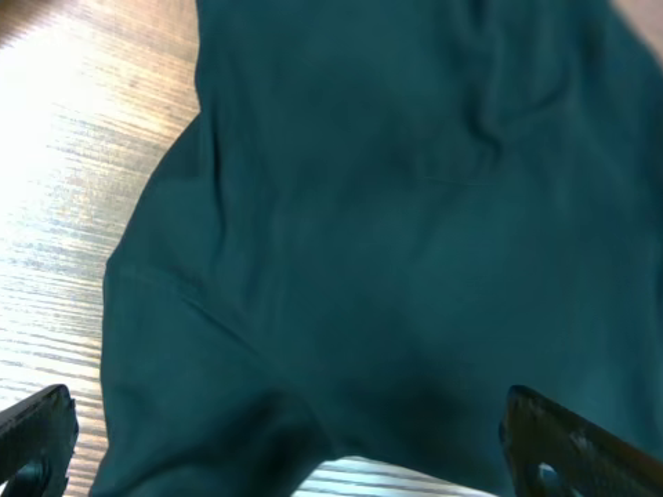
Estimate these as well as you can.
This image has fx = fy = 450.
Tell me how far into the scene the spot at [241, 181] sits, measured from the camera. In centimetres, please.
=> 26.7 centimetres
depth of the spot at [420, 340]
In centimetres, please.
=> 32.5 centimetres
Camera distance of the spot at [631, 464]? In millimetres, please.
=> 66 millimetres
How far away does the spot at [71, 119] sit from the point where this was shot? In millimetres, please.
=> 230 millimetres
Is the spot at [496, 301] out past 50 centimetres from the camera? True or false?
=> false
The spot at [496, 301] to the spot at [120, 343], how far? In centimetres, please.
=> 26.6 centimetres
